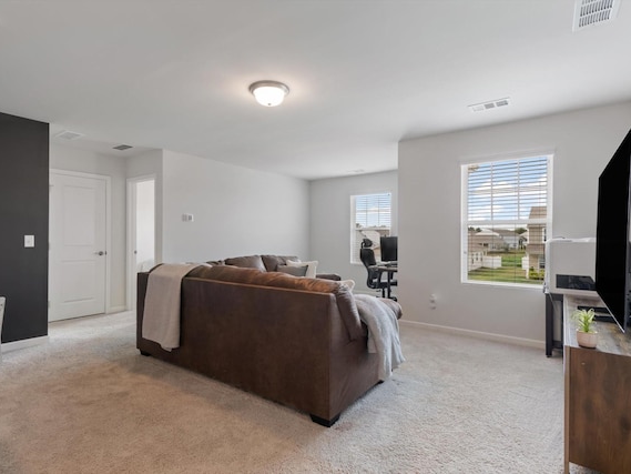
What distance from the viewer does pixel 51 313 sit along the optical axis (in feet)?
15.6

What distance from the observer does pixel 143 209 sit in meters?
5.81

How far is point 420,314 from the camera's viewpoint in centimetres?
434

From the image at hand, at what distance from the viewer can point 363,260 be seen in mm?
5776

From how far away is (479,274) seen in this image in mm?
4042

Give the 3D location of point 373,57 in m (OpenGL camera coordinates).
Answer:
(0.40, 1.23, -2.40)

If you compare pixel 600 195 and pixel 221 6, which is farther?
pixel 600 195

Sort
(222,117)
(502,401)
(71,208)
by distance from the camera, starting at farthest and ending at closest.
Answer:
(71,208), (222,117), (502,401)

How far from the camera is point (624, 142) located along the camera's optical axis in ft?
6.17

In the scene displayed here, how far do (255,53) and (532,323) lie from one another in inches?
143

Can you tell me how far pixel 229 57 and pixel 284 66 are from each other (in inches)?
15.4

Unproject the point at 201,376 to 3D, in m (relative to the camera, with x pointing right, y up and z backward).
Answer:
(-0.93, -1.13, -2.83)

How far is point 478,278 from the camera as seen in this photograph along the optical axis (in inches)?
159

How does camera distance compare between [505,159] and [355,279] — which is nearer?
[505,159]

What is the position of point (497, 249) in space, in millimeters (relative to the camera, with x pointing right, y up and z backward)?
(2047, -138, -3957)

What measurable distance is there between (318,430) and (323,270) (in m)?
5.25

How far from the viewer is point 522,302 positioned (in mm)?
3695

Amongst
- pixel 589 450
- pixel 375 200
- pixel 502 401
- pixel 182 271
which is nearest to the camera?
pixel 589 450

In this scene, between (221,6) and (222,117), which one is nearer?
(221,6)

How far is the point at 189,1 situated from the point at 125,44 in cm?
70

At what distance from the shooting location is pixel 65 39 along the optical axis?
2185mm

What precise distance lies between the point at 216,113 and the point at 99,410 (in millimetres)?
2700

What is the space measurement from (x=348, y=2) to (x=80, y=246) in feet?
16.3
